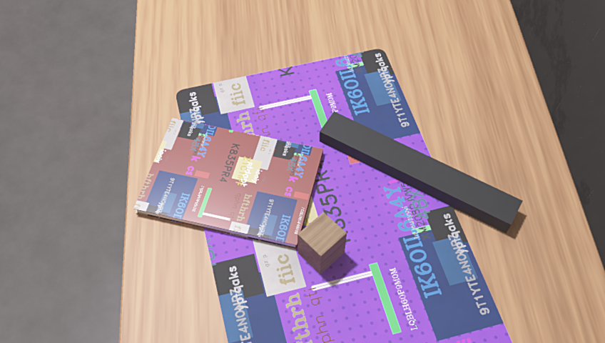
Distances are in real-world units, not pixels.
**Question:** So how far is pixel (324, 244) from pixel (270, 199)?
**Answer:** 101 mm

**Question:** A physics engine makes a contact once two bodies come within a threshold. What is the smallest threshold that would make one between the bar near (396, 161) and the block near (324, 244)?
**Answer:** 102 mm

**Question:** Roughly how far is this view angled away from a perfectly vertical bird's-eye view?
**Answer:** 32 degrees

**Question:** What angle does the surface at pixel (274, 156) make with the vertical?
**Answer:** 90 degrees

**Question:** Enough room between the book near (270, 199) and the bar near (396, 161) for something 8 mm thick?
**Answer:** Yes

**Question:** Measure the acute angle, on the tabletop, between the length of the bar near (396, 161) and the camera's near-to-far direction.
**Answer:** 59 degrees

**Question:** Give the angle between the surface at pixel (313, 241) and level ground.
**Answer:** 1 degree

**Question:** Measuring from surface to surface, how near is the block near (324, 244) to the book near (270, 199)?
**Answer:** 4 mm

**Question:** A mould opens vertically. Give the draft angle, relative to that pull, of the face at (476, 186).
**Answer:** 90 degrees

